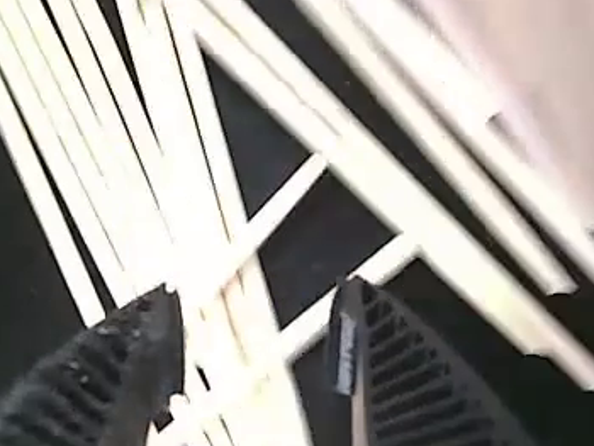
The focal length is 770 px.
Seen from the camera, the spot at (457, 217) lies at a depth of 21.5cm.
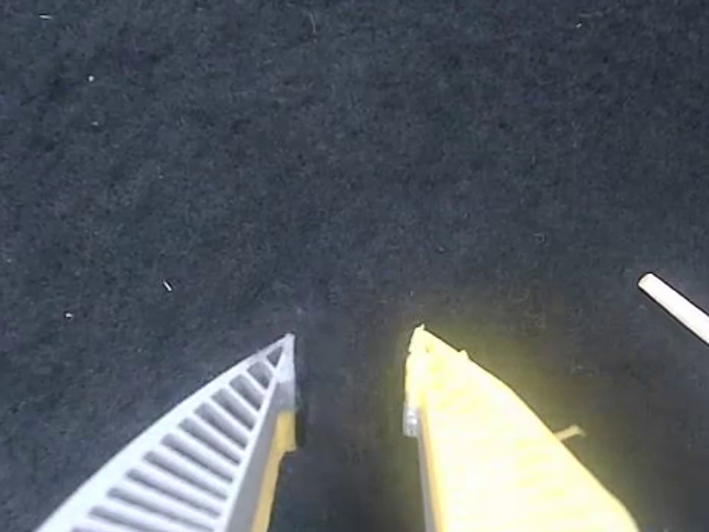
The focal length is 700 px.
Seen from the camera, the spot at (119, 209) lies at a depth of 16.6cm.
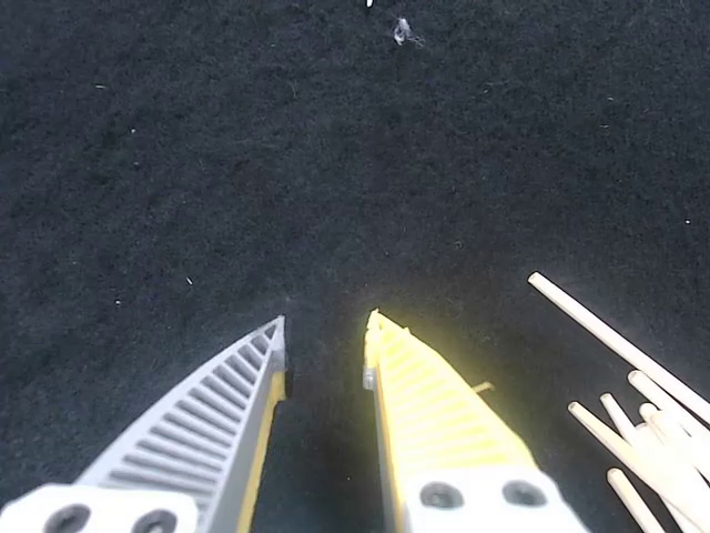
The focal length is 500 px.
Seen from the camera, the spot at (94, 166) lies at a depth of 16.6cm.
